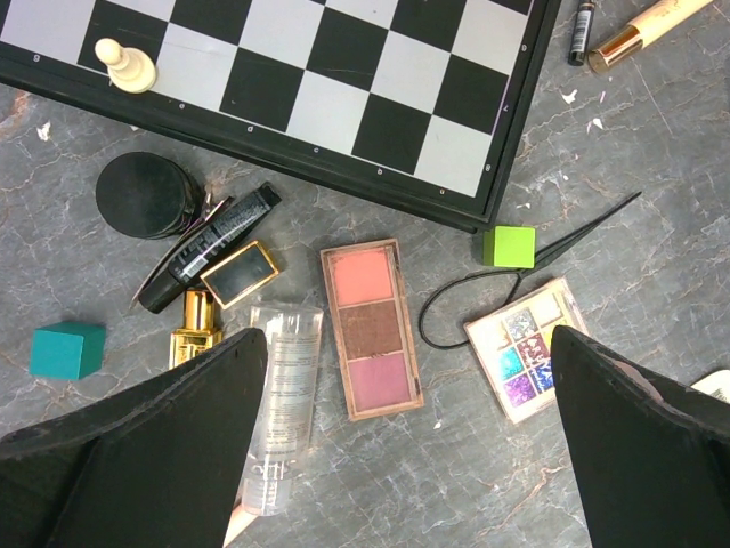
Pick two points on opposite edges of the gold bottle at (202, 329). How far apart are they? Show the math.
Actual size ≈ 2.4 cm
Edge pixels: (177, 328), (221, 331)
Size in pixels = √((221 - 177)² + (331 - 328)²) = 44 px
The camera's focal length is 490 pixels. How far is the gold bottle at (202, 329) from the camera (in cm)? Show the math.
Depth = focal length × actual size / size in pixels = 490 × 2.4 / 44 = 26.7 cm
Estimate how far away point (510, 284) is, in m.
0.318
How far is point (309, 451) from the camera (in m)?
0.305
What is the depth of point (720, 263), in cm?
33.9
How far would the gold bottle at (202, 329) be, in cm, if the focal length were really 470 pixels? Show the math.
Depth = focal length × actual size / size in pixels = 470 × 2.4 / 44 = 25.6 cm
